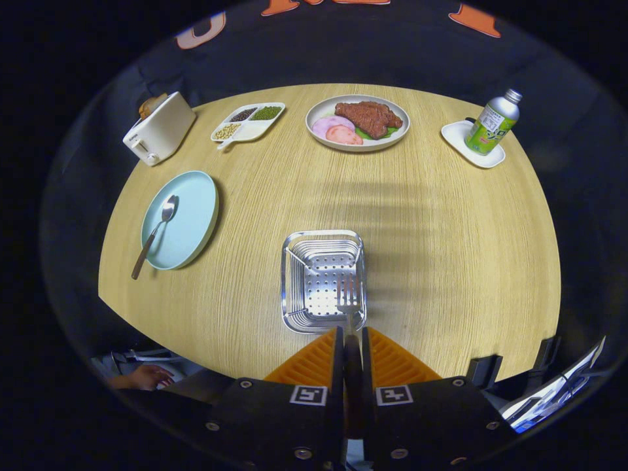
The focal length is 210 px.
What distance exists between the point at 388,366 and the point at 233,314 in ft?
0.902

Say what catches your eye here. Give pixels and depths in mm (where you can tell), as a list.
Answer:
- fork (348,302)
- food plate (357,122): 354 mm
- pale blue plate (184,219): 362 mm
- small dish (459,137): 330 mm
- spoon (155,233)
- wire cutlery holder (324,280)

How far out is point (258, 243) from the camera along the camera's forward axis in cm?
32.5

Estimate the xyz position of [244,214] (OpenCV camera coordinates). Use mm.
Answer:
(-119, -41, 349)

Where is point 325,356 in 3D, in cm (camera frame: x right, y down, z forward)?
(0.3, 7.5, 10.0)

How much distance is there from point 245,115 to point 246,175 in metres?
0.235

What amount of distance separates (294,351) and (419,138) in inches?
18.93

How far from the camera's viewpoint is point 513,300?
0.216 m

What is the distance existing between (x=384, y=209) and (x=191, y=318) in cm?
38.7

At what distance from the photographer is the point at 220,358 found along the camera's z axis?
275 mm

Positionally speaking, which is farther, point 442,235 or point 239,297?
point 239,297

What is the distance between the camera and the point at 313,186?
34.2 centimetres

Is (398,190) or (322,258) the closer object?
(322,258)

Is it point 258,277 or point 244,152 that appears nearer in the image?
point 258,277

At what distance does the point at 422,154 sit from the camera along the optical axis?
33.1cm

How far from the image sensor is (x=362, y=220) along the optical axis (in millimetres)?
307

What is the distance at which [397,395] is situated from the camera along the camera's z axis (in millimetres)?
53

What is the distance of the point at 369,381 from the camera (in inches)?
2.77
